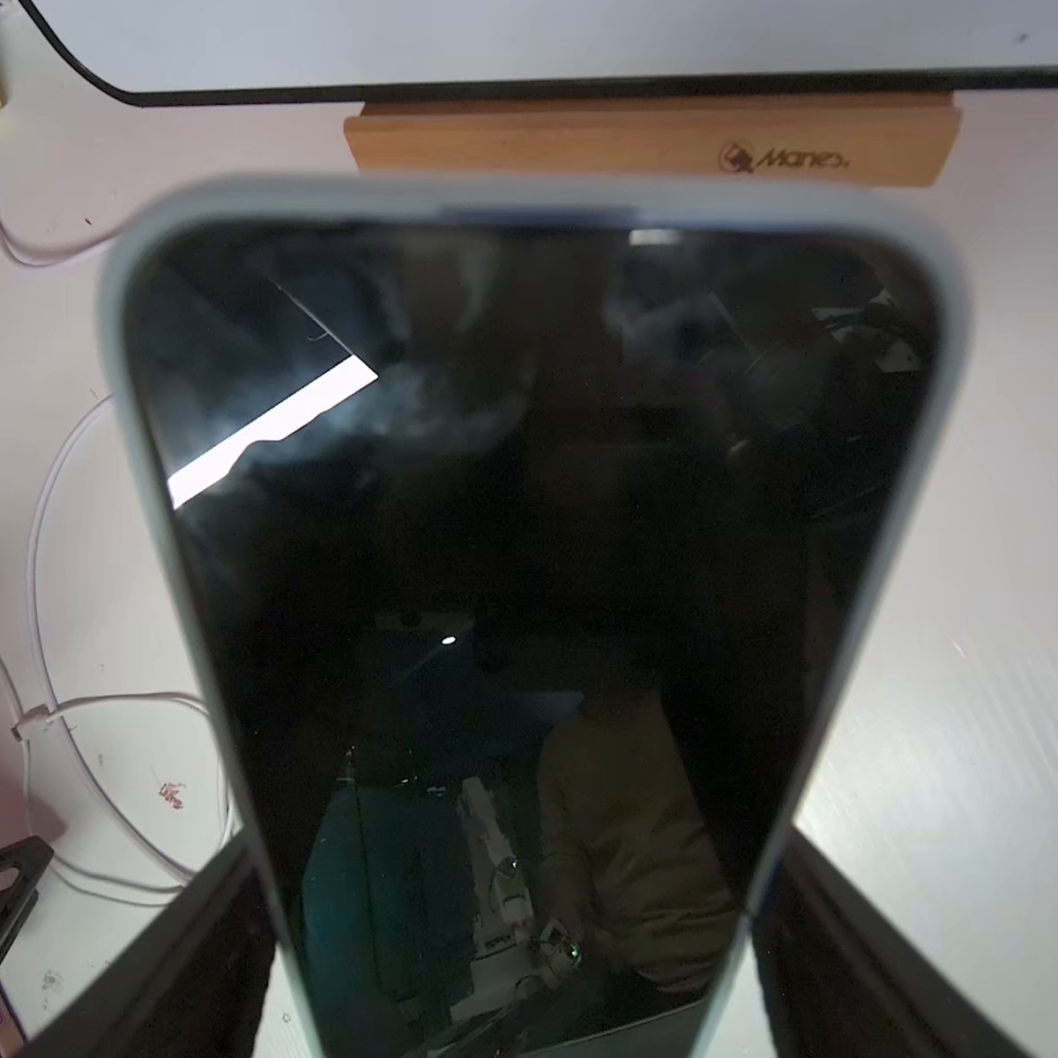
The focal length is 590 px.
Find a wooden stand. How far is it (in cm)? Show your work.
Position in the image: (650, 137)
Edges: (350, 151), (956, 138)
Span in pixels = √((956 − 350)² + (151 − 138)²) = 606 px
True span ≈ 19.1 cm
Distance = focal length × true span / span in pixels = 590 × 19.1 / 606 = 18.6 cm
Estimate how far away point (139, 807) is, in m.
0.32
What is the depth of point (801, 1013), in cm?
7.8
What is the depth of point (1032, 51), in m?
0.16
